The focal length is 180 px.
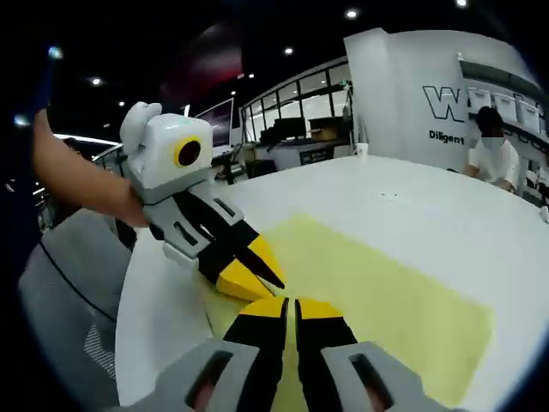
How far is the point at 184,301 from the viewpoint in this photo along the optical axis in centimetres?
18.9

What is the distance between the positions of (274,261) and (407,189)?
19.19 inches

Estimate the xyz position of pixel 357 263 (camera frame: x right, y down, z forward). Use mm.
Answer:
(94, 61, 219)

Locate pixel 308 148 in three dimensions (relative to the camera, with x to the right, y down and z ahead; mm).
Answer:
(310, -912, 2277)

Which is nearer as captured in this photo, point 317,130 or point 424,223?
point 424,223

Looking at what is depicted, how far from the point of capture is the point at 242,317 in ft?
0.26

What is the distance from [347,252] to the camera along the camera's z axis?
0.24 meters

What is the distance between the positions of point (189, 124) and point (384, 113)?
2.75m

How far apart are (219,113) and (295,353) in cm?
90.5

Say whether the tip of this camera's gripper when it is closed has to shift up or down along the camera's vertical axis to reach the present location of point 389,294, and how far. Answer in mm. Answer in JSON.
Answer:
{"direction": "down", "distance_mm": 30}

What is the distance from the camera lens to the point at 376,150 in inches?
90.66

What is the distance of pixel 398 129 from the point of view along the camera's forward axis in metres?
1.95

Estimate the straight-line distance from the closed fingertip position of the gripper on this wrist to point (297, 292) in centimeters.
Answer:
7.1

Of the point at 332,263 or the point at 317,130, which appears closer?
the point at 332,263

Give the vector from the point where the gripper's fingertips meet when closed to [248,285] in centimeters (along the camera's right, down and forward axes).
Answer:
(-4.0, -0.2, 0.6)

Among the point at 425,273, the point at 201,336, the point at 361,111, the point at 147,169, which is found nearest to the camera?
the point at 147,169

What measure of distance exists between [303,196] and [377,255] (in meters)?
0.28

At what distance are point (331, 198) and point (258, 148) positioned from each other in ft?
8.73

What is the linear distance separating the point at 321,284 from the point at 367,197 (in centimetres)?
30.2

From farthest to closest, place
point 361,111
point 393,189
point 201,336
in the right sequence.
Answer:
point 361,111
point 393,189
point 201,336

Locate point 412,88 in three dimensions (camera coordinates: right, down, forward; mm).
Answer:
(1744, -1757, 1551)

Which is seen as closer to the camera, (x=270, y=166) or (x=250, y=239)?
(x=250, y=239)

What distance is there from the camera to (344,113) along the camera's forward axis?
92.48 inches

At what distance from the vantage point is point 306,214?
375 mm

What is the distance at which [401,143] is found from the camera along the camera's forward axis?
2019 millimetres

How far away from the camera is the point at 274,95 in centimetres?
437.5

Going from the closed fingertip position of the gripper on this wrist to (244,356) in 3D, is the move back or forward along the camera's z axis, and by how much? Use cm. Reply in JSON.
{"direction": "back", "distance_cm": 7.7}
